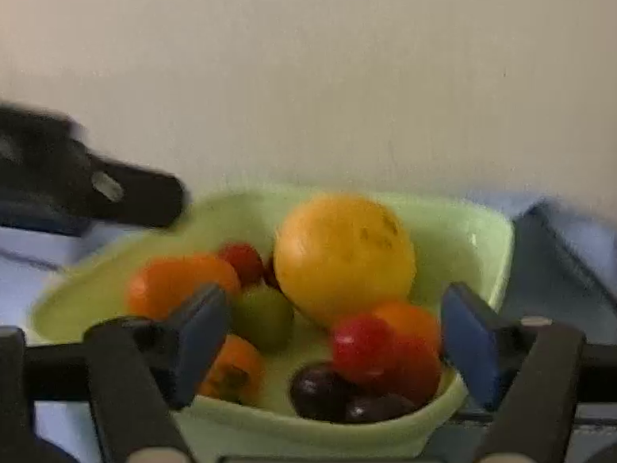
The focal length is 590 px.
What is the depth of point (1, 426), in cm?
5.7
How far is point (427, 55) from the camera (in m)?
0.293
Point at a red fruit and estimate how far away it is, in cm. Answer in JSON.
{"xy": [365, 338], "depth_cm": 19.6}
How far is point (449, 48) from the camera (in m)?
0.287
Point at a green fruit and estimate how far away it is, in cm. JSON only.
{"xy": [259, 313], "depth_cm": 25.7}
